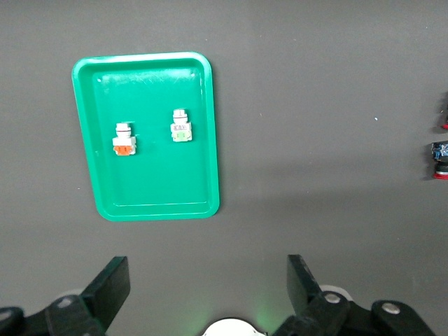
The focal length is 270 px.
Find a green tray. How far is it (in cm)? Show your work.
Position in the image: (166, 181)
Endpoints: (140, 55), (150, 220)
Apparent span = sqrt((150 - 140)^2 + (220 - 55)^2) = 165 px
Physical span: about 33.2 cm
Distance from the camera = focal length * physical span / apparent span = 270 * 33.2 / 165 = 54.3 cm
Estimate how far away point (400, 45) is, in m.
0.509
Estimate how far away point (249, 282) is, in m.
0.654
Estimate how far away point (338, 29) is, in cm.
50.4
